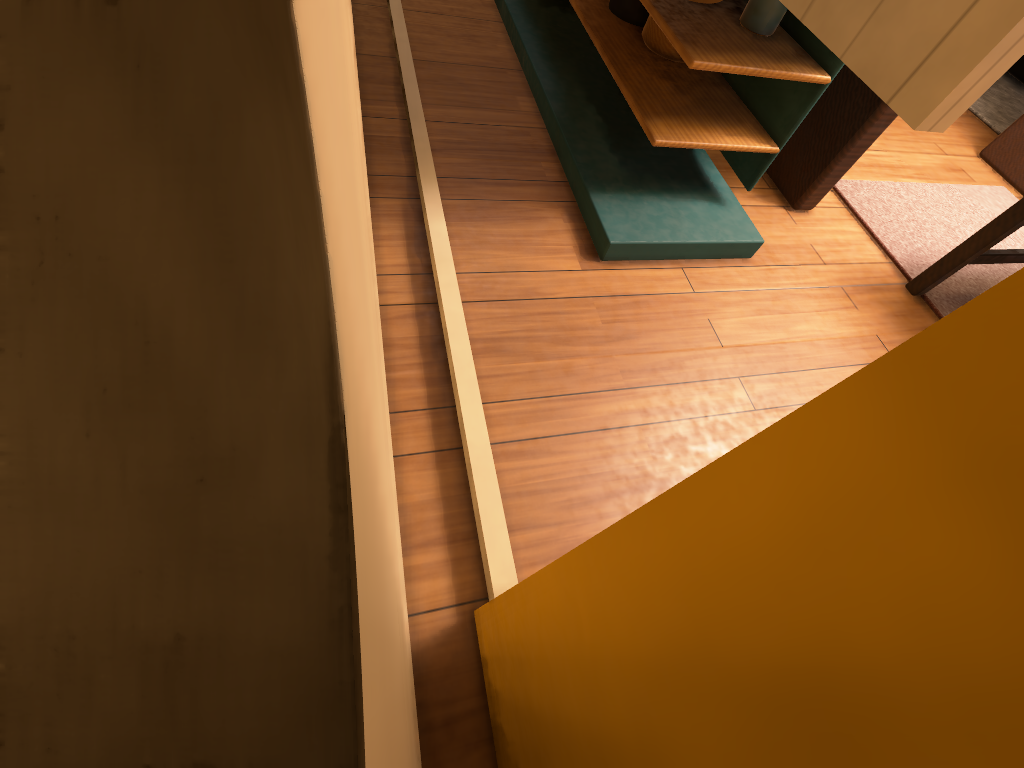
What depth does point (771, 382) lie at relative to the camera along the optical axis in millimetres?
1603

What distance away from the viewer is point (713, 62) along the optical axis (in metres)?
1.37

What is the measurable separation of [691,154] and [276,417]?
223.0cm

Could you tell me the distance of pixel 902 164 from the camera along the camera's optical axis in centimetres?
269.5

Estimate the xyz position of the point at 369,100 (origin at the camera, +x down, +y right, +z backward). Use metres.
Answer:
(-1.261, -0.634, -1.998)

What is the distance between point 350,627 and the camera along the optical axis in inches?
37.92

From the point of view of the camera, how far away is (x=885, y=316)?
192.0 centimetres

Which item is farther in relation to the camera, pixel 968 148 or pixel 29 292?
pixel 968 148

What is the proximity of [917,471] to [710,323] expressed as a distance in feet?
5.59

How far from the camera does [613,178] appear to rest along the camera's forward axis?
6.162 feet

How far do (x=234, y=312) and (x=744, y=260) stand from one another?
6.664 feet

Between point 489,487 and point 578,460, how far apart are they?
12.06 inches

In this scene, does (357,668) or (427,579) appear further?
(427,579)

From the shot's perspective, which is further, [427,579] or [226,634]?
[427,579]

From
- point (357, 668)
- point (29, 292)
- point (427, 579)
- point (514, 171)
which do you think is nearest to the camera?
point (29, 292)

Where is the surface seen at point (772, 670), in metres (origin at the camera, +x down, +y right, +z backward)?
(0.123, 0.112, -0.193)

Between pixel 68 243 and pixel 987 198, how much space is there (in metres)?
3.97

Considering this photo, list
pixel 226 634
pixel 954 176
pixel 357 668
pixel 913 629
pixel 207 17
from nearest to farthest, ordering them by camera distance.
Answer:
pixel 913 629
pixel 226 634
pixel 207 17
pixel 357 668
pixel 954 176

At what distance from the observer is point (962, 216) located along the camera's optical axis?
2.46 metres

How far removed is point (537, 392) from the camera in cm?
139.5

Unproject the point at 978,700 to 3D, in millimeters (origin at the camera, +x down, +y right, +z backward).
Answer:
(87, 128, -123)

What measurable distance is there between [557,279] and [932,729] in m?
1.60

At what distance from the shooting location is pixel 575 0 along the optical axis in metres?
2.05
